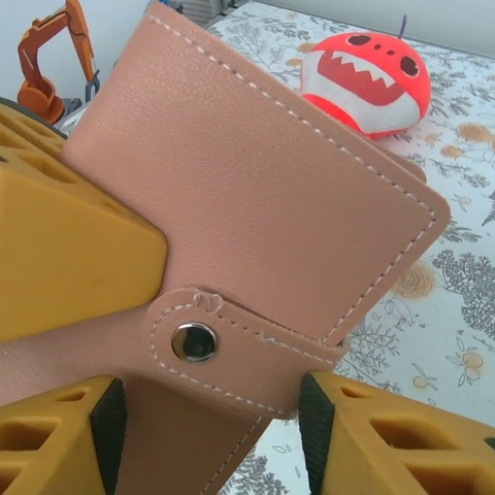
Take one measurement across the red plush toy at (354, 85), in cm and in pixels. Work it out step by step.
Physical size ≈ 12.2 cm
Edge pixels: (301, 85), (430, 85)
Apparent size = 430 − 301 = 129 px
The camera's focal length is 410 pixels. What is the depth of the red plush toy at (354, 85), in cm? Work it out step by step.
Distance = focal length × physical size / apparent size = 410 × 12.2 / 129 = 38.8 cm
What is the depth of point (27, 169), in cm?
7.2
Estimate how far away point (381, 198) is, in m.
0.077
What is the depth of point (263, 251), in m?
0.083
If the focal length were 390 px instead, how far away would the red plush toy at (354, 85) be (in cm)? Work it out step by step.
Distance = focal length × physical size / apparent size = 390 × 12.2 / 129 = 36.9 cm
